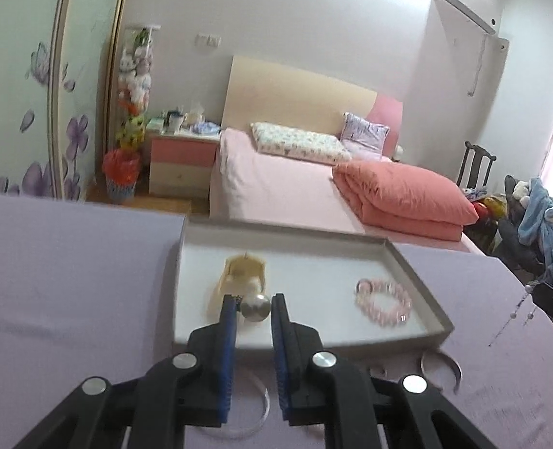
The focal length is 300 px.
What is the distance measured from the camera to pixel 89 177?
67.71 inches

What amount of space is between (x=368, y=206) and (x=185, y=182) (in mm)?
1223

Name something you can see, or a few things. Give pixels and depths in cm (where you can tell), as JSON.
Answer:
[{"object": "open grey tray", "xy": [327, 271], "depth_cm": 40.9}, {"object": "single bead", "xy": [256, 307], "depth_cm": 12.6}, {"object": "pink bracelet", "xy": [383, 301]}]

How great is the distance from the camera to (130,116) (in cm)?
177.1

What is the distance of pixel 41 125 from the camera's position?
0.98 meters

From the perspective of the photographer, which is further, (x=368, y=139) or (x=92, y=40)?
(x=368, y=139)

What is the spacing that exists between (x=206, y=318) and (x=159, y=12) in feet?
7.15

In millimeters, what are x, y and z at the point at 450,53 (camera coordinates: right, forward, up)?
(1694, 2124, 1622)

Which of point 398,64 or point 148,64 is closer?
point 148,64

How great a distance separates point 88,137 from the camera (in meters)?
1.57

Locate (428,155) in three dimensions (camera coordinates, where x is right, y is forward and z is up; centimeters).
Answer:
(151.9, 262.4, 68.4)

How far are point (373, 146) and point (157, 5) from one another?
6.428ft

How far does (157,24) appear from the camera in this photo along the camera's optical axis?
1.62 meters

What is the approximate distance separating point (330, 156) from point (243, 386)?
1.79m

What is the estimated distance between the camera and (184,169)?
1.89 metres

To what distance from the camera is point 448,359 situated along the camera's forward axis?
0.30 metres

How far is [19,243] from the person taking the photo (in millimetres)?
283
